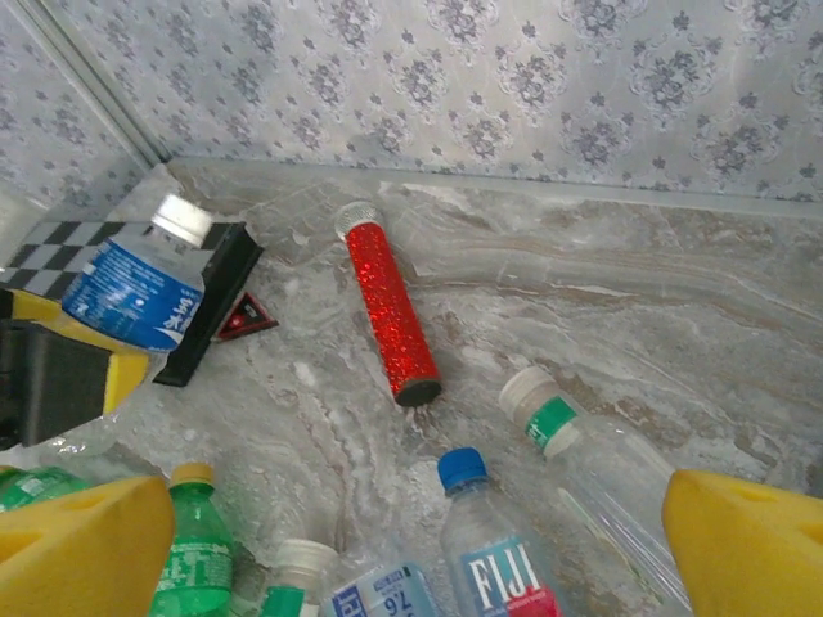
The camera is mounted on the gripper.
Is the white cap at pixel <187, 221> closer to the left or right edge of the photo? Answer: Left
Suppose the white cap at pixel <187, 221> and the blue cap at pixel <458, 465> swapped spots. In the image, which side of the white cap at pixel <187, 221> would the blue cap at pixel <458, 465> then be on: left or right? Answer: Left
